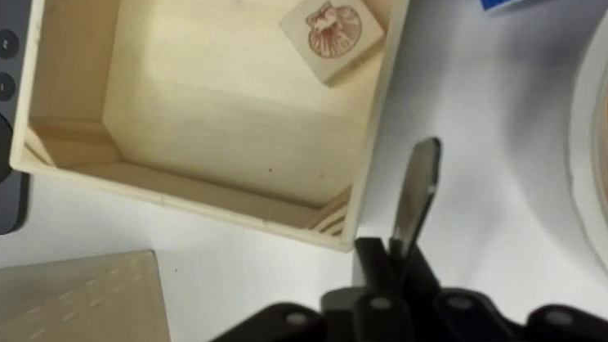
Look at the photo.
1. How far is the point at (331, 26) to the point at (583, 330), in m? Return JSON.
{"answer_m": 0.148}
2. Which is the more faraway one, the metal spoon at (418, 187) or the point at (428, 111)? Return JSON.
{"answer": "point at (428, 111)"}
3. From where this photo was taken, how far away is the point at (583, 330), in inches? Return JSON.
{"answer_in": 4.6}
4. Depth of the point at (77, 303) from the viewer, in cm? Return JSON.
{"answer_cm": 20.5}
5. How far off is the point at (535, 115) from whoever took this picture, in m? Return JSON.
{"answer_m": 0.252}
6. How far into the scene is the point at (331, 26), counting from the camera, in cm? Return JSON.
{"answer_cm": 23.0}
